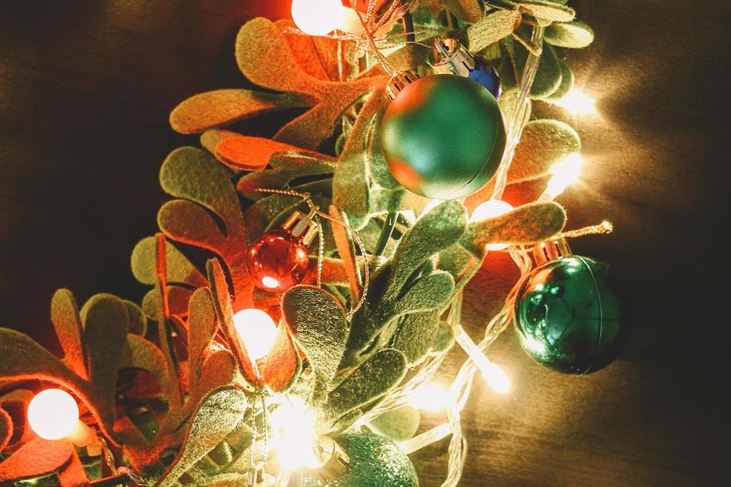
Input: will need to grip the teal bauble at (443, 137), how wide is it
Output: 0.04 m.
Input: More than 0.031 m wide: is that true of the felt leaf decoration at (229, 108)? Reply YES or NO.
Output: NO.
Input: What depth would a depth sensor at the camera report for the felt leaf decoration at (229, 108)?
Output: 0.32 m.
